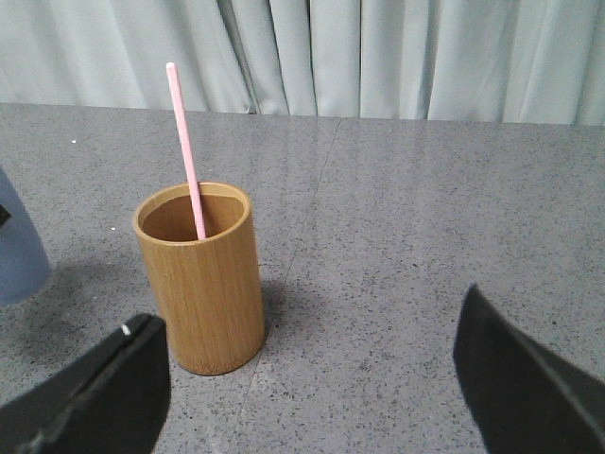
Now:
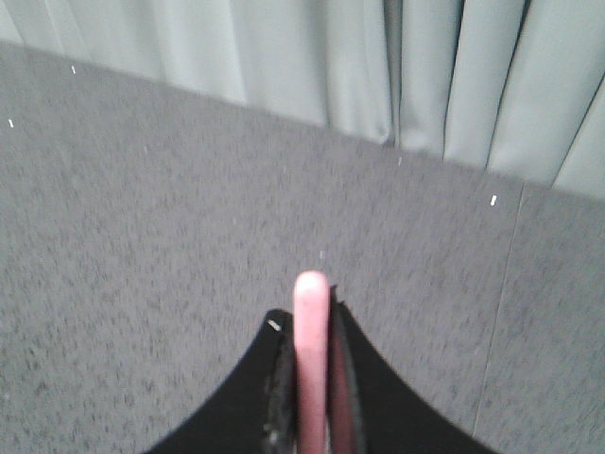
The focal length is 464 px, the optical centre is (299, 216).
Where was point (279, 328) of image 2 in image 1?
on the gripper
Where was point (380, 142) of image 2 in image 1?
[246, 114]
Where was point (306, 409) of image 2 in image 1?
moved
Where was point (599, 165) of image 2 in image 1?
[379, 96]
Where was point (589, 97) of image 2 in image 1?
[357, 53]
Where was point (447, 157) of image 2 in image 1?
[292, 114]
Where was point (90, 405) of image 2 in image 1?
[65, 258]
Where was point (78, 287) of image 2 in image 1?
[42, 213]
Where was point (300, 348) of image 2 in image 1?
moved
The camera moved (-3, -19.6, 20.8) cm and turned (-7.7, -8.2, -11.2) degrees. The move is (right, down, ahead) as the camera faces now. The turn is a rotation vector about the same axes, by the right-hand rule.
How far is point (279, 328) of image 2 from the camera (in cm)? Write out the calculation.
In image 1: it moves with the camera, so can't triangulate
Depth ≈ 9.9 cm
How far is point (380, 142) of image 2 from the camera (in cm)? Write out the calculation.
In image 1: (246, 114)
Lens distortion: small
With the camera's turn undone = (246, 114) rotated by (7.7, 8.2, 11.2) degrees = (339, 45)
Shift in y = 45 − 142 = -97 px
Pixels from centre = 45 − 216 = -171 px
Depth = (focal length × move down − pixels from centre × move ahead) / shift = (464 × (-19.6) − (-171) × 20.8) / (-97) = (-9094.4 − (-3556.8)) / (-97) = -5537.6 / (-97) = 57.1 cm
